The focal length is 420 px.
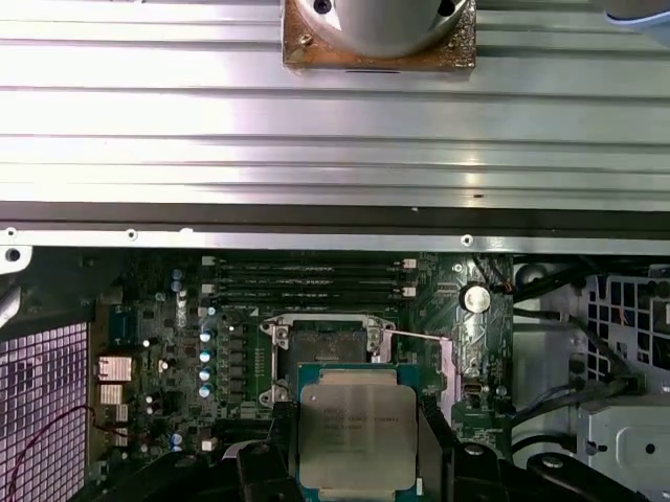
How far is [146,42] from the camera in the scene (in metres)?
0.343

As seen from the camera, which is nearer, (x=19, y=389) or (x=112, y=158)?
(x=19, y=389)

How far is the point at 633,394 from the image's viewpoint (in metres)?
0.252

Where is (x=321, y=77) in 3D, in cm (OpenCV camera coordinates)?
(-0.9, -14.8, 34.5)

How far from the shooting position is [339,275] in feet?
1.039

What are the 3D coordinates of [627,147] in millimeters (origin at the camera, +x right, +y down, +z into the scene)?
(249, -91, 347)

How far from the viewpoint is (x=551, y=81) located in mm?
347

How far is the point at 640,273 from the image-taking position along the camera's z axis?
10.82 inches

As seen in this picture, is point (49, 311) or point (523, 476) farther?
point (49, 311)

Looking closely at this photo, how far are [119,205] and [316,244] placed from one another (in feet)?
0.270

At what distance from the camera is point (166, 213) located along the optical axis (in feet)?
0.557

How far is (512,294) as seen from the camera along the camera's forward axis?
321 millimetres

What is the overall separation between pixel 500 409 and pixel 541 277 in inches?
4.29

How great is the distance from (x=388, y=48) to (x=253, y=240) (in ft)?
0.757

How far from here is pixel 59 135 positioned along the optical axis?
1.117ft

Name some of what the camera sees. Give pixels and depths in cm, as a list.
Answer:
- cpu [355,426]: 15.1 cm

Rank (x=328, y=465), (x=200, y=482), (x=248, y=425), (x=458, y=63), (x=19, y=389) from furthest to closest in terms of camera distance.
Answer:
(x=458, y=63) > (x=248, y=425) > (x=19, y=389) > (x=328, y=465) > (x=200, y=482)
